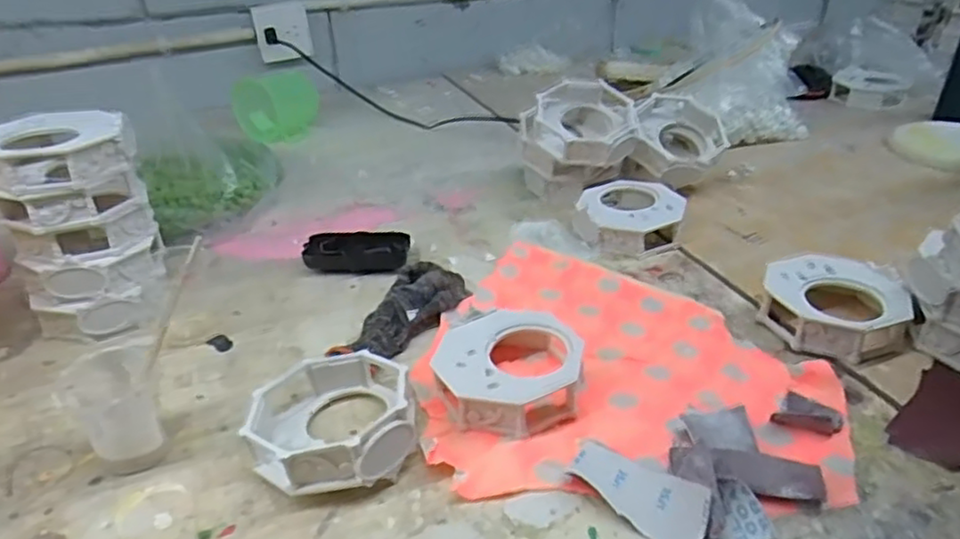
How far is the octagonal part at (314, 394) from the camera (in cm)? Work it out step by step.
Edge pixels: (238, 432), (417, 432)
True span ~ 13.1 cm
Apparent span = 417 - 238 = 179 px
Focal length ~ 670 px
Distance from the camera = focal length * true span / apparent span = 670 * 13.1 / 179 = 49.0 cm
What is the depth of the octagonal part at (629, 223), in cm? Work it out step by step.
Edge pixels: (572, 218), (683, 218)
True span ~ 12.5 cm
Apparent span = 683 - 572 = 111 px
Distance from the camera = focal length * true span / apparent span = 670 * 12.5 / 111 = 75.5 cm
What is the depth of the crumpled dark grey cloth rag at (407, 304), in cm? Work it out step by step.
Edge pixels: (330, 356), (432, 262)
True span ~ 12.9 cm
Apparent span = sqrt((432 - 330)**2 + (356 - 262)**2) = 139 px
Distance from the camera = focal length * true span / apparent span = 670 * 12.9 / 139 = 62.2 cm
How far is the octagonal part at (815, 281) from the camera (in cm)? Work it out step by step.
Edge pixels: (763, 280), (914, 319)
True span ~ 14.0 cm
Apparent span = sqrt((914 - 763)**2 + (319 - 280)**2) = 156 px
Distance from the camera = focal length * true span / apparent span = 670 * 14.0 / 156 = 60.1 cm
